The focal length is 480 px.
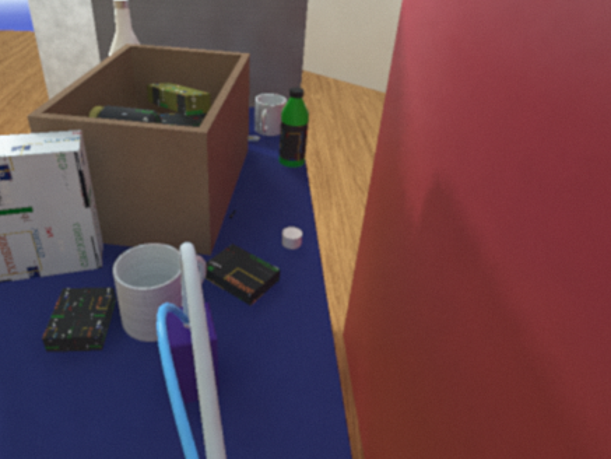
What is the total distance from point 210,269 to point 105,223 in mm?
194

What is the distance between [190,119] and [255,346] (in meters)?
0.430

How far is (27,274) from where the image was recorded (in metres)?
0.699

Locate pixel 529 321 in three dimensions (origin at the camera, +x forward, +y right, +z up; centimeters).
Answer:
(63.5, 28.0, -11.4)

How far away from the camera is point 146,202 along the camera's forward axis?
2.385 ft

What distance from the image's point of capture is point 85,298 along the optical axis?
646 millimetres

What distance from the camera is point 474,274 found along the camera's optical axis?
0.784m

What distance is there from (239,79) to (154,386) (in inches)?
21.68

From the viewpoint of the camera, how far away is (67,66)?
2479 millimetres

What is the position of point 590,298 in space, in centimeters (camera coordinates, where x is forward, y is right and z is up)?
(52.3, 29.3, -7.0)

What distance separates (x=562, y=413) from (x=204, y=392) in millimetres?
437

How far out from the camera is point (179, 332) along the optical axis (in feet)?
1.710

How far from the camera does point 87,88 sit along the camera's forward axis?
0.787 meters

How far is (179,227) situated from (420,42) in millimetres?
664

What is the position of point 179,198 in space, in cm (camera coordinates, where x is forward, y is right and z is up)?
(71.9, -19.3, 4.8)

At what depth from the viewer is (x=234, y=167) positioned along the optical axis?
3.010ft

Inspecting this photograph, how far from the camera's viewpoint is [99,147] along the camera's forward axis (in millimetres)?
674
